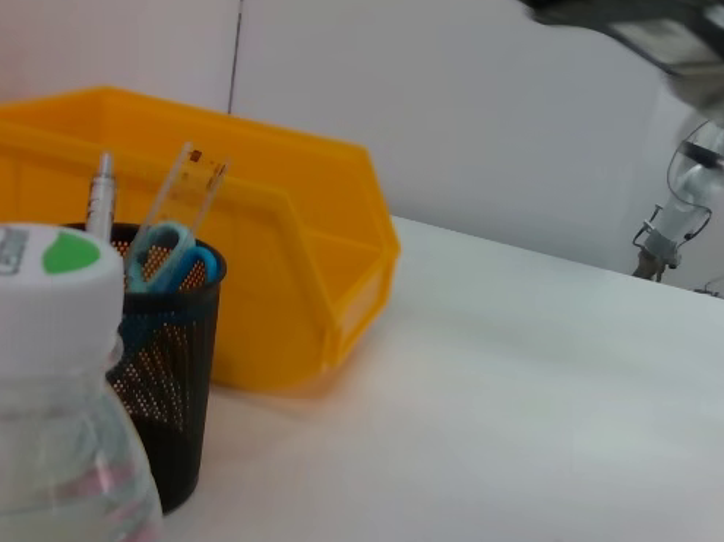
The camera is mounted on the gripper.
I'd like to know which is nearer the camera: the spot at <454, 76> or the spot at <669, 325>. The spot at <669, 325>
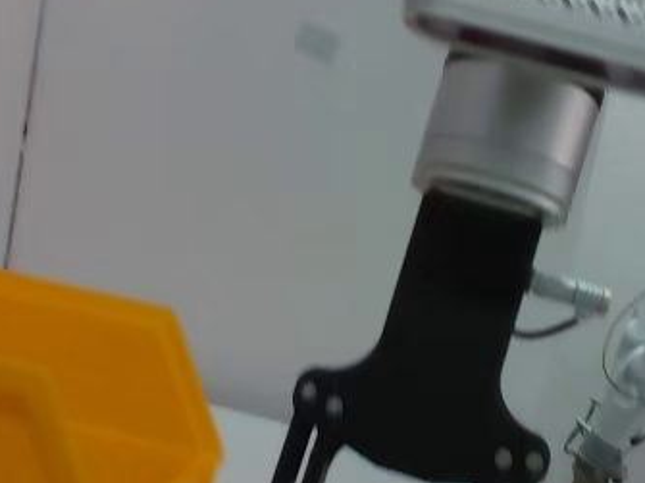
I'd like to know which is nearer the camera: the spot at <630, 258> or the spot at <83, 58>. The spot at <83, 58>
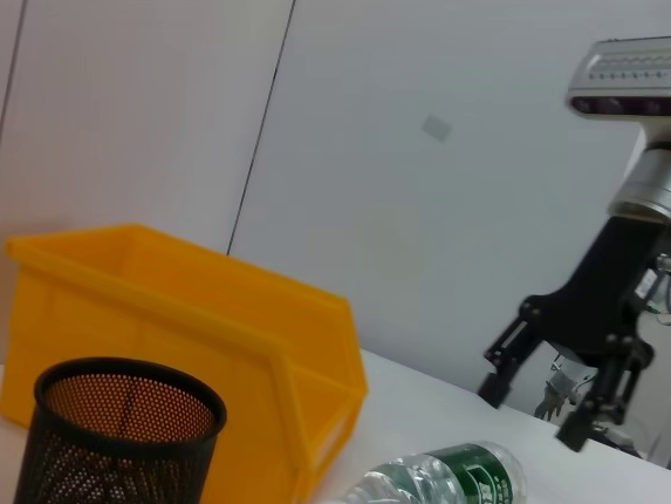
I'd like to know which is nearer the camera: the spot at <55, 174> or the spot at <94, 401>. The spot at <94, 401>
